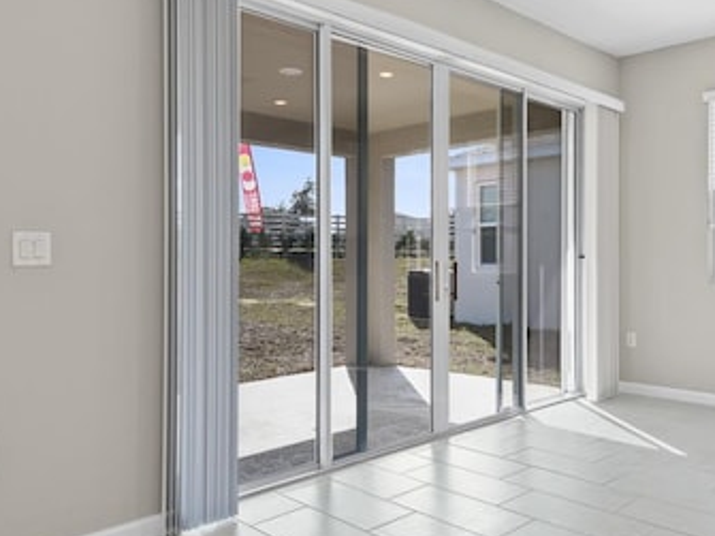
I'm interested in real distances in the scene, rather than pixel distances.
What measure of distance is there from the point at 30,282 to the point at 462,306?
2.64m

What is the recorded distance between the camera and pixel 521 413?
472 centimetres

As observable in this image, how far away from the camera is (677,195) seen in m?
5.19

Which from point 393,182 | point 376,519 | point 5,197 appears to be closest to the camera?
point 5,197

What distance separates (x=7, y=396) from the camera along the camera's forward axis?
2390 mm

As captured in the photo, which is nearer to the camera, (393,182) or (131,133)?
(131,133)

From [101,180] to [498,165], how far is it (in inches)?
111

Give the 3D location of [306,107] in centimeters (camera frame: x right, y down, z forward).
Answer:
(-25, -80, 340)

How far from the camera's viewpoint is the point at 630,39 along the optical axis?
16.7 ft

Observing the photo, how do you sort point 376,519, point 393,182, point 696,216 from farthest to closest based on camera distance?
point 696,216
point 393,182
point 376,519

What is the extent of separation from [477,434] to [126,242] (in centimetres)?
251

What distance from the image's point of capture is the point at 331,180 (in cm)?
346

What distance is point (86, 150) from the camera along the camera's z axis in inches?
101

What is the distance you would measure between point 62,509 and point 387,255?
81.4 inches

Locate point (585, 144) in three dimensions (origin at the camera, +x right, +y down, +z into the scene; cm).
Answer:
(180, -97, 528)

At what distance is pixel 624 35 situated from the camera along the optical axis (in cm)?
500

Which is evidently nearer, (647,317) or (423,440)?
(423,440)

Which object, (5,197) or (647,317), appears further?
(647,317)

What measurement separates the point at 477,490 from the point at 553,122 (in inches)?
120

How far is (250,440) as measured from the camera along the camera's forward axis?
329cm

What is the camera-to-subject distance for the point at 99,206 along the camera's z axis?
260cm

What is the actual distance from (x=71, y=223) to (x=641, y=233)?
4421 mm

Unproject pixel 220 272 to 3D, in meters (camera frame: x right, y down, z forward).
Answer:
(-0.56, 0.02, 2.85)
